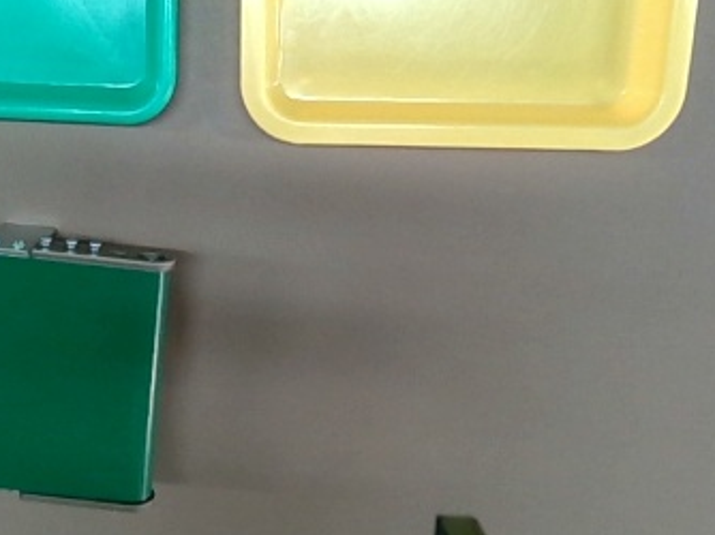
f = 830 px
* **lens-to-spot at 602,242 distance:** 22.1 inches
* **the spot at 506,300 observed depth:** 22.2 inches
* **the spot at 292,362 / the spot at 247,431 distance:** 2.3 inches
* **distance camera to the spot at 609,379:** 23.1 inches
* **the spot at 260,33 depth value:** 18.9 inches
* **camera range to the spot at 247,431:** 22.5 inches
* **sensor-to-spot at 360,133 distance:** 19.8 inches
